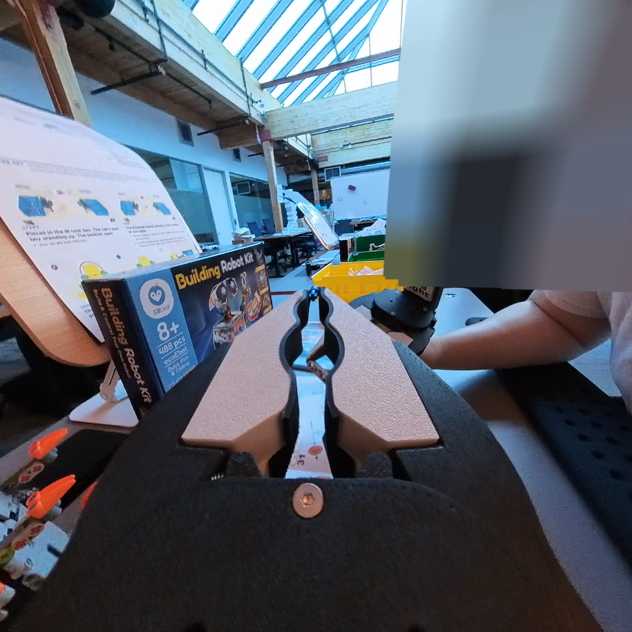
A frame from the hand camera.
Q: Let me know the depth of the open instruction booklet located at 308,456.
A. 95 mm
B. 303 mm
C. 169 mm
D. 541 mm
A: B
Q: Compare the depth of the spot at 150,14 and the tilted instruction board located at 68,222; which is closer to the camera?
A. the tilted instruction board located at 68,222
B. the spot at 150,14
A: A
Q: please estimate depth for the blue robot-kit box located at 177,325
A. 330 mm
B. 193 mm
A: A
